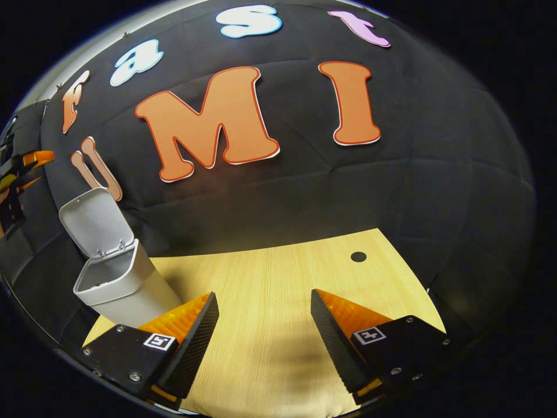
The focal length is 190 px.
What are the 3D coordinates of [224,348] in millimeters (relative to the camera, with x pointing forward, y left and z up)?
(285, 105, -344)

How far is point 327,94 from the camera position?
0.380m

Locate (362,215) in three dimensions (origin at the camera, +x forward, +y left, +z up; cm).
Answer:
(58.2, -28.2, -2.3)

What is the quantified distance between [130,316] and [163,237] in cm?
35.8

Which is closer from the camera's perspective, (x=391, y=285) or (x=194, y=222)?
(x=391, y=285)

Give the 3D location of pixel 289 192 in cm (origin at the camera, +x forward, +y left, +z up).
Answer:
(50.9, -3.0, 5.1)

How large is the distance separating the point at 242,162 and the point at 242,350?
1.639ft

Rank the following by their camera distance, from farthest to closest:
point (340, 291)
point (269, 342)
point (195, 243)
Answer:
point (195, 243), point (340, 291), point (269, 342)

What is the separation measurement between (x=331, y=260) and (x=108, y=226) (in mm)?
603

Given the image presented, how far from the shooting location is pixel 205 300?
0.389 feet

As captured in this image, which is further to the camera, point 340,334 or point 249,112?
point 249,112

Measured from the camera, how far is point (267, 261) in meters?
0.558

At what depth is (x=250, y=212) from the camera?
0.528 m

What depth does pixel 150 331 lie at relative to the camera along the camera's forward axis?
64 mm

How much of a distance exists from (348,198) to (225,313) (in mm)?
499

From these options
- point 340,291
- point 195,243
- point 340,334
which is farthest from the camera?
point 195,243

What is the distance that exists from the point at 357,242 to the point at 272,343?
0.430 metres

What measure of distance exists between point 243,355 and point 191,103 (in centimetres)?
65.4

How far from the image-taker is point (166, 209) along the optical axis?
487mm

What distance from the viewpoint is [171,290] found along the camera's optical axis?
0.383 meters

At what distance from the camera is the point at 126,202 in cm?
45.1

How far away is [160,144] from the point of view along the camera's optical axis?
0.378m
